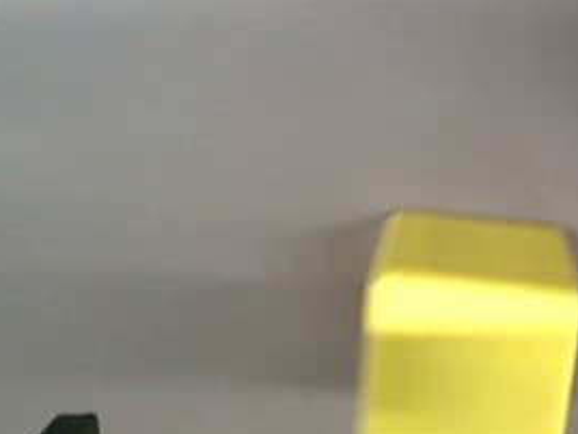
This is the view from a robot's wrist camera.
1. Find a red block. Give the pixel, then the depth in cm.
No red block in this image.
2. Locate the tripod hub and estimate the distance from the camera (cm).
No tripod hub in this image.
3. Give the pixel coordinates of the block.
(469, 346)
